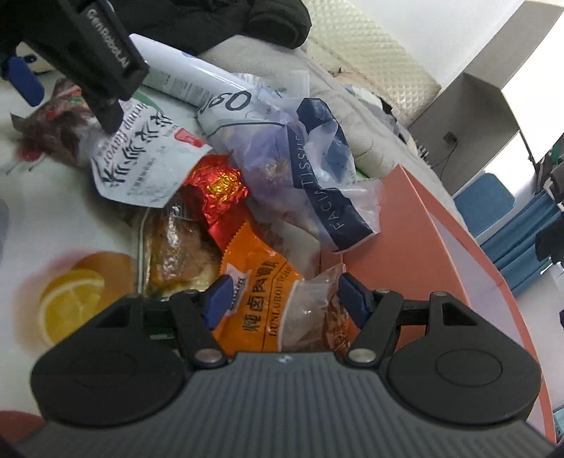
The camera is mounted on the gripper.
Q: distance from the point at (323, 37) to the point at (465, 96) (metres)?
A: 1.14
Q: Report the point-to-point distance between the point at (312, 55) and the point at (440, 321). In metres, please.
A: 1.76
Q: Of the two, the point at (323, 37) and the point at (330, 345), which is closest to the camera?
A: point at (330, 345)
